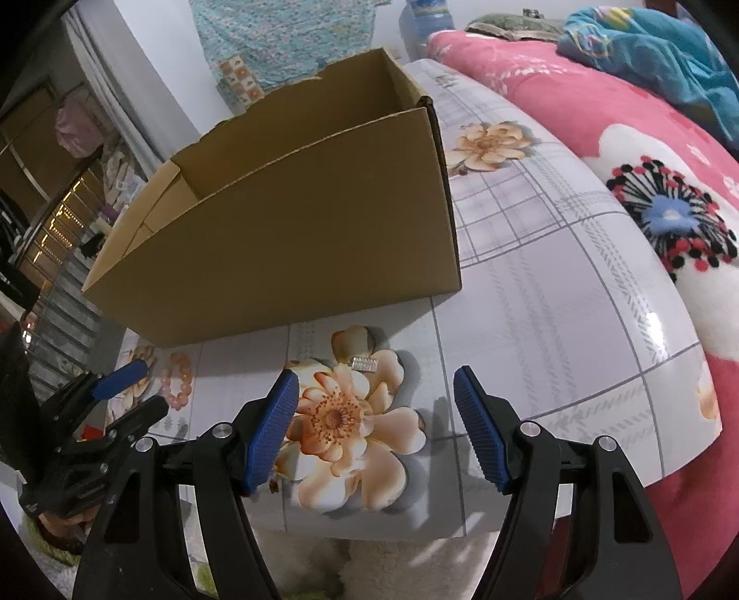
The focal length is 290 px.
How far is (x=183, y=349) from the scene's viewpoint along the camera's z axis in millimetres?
224

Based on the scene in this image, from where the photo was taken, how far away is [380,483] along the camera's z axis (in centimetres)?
12.4

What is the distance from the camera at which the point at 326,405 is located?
0.156m

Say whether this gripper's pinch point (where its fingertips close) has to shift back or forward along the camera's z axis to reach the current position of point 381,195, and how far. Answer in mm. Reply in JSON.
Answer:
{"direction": "back", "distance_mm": 26}

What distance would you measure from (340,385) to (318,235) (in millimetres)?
87

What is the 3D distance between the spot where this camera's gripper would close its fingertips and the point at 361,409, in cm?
3.0

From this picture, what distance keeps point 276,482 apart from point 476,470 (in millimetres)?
113

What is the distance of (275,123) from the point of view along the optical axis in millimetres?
250

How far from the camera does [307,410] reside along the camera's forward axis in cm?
15.8

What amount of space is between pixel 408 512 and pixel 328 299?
0.414ft

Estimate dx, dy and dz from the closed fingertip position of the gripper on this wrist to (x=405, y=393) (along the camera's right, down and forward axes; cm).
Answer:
(1.3, 1.0, 1.6)

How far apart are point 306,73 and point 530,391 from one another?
2.170 metres

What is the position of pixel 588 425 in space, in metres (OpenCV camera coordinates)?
(0.097, 0.055, 0.096)

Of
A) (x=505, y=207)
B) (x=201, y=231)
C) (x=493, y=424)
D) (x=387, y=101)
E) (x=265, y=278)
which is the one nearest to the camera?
(x=493, y=424)

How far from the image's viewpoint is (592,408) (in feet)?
0.323

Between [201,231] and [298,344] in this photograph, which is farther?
[298,344]

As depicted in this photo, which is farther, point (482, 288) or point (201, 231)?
point (482, 288)

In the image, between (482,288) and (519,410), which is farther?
(482,288)

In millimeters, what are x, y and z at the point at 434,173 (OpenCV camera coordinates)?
(21, -48, 95)

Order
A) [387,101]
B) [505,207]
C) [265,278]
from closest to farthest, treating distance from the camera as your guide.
[265,278], [505,207], [387,101]

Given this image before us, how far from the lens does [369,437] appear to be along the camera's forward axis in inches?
5.46

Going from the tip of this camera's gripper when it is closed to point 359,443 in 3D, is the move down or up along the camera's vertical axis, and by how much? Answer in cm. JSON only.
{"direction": "down", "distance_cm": 3.6}

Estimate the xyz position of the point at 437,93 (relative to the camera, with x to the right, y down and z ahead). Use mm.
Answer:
(85, -305, 320)

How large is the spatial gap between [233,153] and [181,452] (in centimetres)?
32.8

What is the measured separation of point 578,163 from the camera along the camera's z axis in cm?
16.6

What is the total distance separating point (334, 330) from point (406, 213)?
0.314ft

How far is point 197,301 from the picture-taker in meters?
0.160
